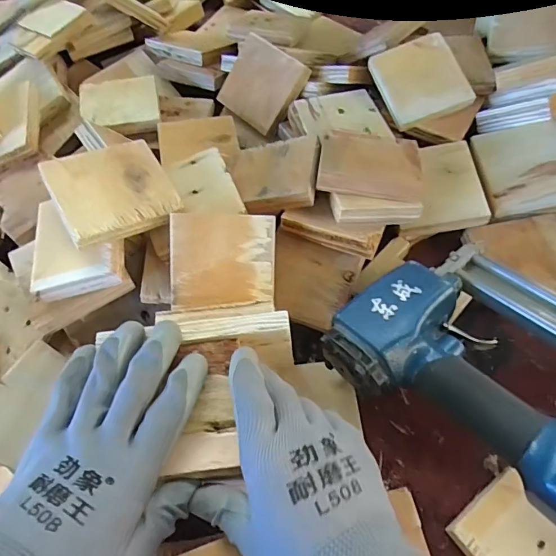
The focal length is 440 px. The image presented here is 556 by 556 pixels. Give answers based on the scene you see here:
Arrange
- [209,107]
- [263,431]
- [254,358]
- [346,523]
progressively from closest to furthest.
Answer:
1. [346,523]
2. [263,431]
3. [254,358]
4. [209,107]

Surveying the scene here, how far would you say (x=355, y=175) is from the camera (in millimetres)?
379

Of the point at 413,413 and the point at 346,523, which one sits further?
the point at 413,413

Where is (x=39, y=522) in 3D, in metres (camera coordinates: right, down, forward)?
(-0.123, 0.126, 0.228)

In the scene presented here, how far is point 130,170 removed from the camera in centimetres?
37.4

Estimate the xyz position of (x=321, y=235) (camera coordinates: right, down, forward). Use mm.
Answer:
(38, -37, 389)

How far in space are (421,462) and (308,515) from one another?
6.62 inches

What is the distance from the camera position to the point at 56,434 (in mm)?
272

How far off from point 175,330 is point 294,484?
14.0 cm

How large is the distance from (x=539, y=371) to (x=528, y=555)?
0.15 metres

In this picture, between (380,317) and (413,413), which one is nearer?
(380,317)

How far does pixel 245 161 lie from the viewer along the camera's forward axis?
43.5cm

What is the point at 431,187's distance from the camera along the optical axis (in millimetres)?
438

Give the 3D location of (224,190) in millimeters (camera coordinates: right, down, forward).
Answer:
(-46, -76, 383)

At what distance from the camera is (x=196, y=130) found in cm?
49.2

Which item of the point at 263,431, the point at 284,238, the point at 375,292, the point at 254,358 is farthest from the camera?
the point at 284,238

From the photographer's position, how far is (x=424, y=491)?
1.123ft

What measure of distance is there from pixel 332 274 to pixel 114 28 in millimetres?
451

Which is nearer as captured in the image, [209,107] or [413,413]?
[413,413]

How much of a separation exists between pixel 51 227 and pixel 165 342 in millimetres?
163

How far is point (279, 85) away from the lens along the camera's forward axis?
488 mm

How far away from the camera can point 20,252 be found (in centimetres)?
38.8

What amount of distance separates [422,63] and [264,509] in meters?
0.44
